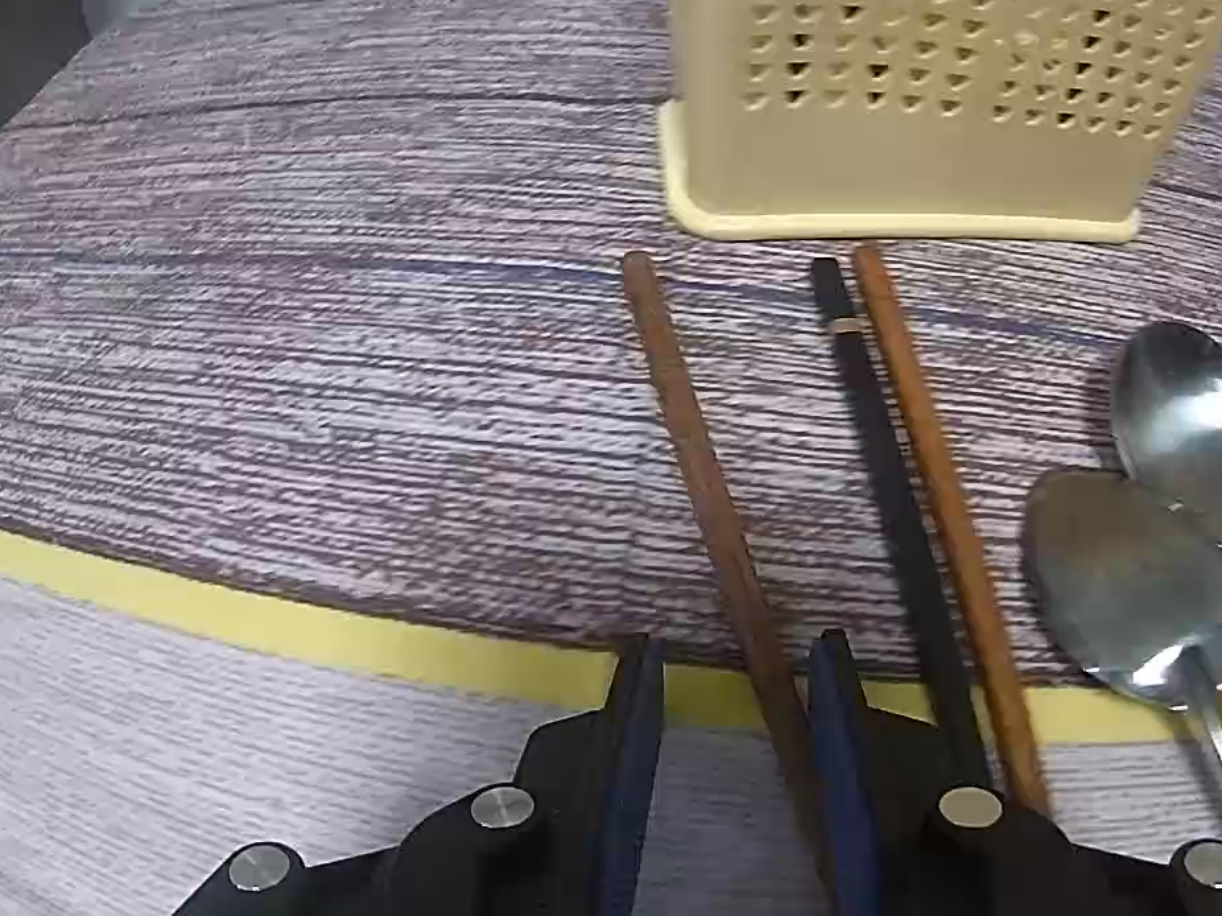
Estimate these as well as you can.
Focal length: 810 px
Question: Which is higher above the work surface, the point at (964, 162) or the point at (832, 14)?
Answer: the point at (832, 14)

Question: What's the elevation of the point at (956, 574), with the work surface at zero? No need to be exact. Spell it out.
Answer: zero centimetres

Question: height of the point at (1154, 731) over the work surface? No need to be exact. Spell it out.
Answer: zero centimetres

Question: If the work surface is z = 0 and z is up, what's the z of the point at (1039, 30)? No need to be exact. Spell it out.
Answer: six centimetres

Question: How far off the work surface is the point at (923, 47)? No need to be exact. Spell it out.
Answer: five centimetres

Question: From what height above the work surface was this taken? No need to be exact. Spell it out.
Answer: thirteen centimetres

